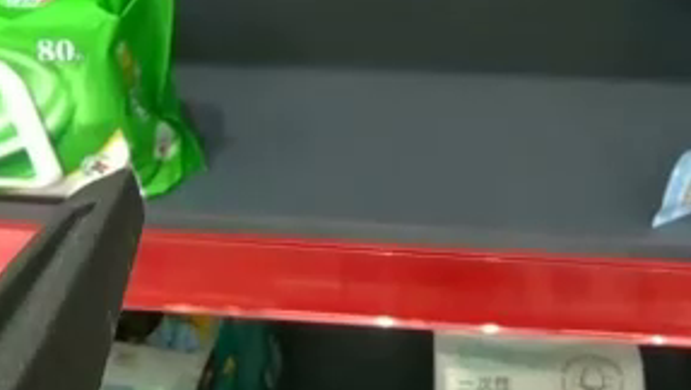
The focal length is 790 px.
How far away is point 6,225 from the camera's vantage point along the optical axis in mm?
382

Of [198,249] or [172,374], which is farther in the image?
[172,374]

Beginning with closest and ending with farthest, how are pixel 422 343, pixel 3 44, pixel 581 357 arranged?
pixel 3 44
pixel 581 357
pixel 422 343

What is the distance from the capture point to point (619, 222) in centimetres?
35.3

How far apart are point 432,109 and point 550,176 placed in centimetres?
8.1

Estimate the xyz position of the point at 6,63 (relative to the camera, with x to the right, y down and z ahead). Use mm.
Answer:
(-136, -52, 330)

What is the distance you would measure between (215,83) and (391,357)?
0.41 meters

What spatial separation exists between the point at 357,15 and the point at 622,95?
176 millimetres

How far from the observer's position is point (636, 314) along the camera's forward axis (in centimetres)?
34.4

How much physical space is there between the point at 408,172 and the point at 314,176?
46mm

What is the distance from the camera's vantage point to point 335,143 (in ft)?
1.34

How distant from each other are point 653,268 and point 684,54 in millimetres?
181

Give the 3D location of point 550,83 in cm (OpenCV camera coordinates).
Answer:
(11.6, -6.2, 44.6)

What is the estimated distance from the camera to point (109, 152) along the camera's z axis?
362 mm

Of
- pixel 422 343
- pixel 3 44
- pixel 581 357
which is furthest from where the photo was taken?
pixel 422 343

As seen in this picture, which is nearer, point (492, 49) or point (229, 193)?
point (229, 193)

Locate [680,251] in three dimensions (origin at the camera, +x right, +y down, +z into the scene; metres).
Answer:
(0.147, 0.025, 0.340)

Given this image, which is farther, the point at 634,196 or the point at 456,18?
the point at 456,18

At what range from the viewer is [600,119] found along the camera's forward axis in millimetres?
417

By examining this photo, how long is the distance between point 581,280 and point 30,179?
0.25 m

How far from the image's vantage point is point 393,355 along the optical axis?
78.6 cm

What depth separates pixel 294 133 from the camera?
1.376 ft

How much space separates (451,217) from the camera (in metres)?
0.36
